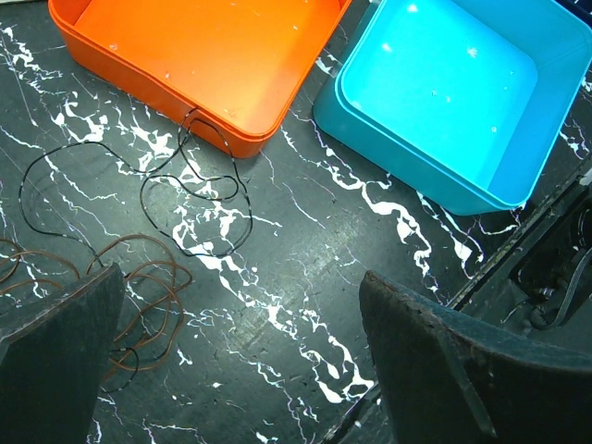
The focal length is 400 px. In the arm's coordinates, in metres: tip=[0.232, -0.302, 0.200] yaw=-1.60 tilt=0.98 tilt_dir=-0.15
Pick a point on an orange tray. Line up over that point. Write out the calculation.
Orange tray: pixel (215, 55)
Where the gripper would land: (201, 268)
Error right in the image ≈ 0.008 m
Error up in the image ≈ 0.180 m
Image right, in the arm's axes = (cos(yaw), sin(yaw)) = (cos(-1.60), sin(-1.60)) = (-0.029, -1.000)
Image up, in the arm's axes = (-sin(yaw), cos(yaw)) = (1.000, -0.029)
Move = error right * image right + error up * image up = 0.008 * (-0.029, -1.000) + 0.180 * (1.000, -0.029) = (0.180, -0.013) m
New position = tip + move = (0.232, -0.302) + (0.180, -0.013) = (0.412, -0.315) m
Length of the move = sqrt(0.180^2 + (-0.013)^2) = 0.180 m
Already lined up (within 0.02 m)? 0.180 >= 0.02, so no
